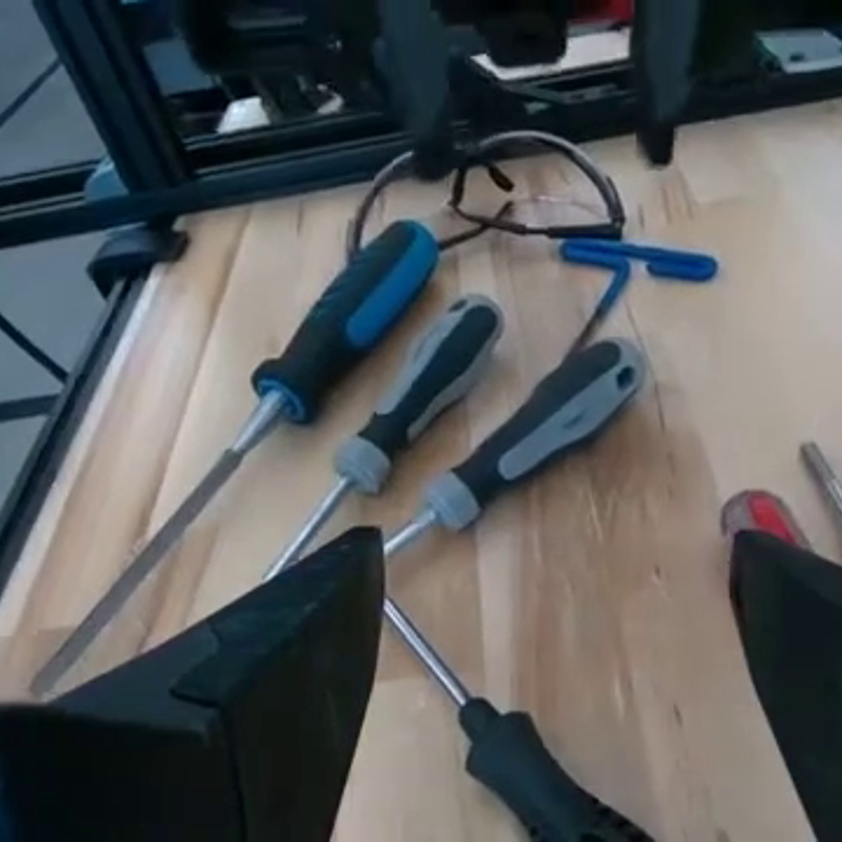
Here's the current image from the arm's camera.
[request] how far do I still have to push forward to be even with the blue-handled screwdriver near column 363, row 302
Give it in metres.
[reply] Estimated 0.24 m.
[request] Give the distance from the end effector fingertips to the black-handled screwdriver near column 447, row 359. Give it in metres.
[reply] Estimated at 0.20 m.
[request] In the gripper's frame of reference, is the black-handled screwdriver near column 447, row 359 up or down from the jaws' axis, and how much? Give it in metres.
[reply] The TCP, moving up or down in the tool frame to center on the black-handled screwdriver near column 447, row 359, needs to go 0.03 m down.
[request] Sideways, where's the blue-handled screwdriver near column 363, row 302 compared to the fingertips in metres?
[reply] Roughly 0.07 m to the left for the blue-handled screwdriver near column 363, row 302.
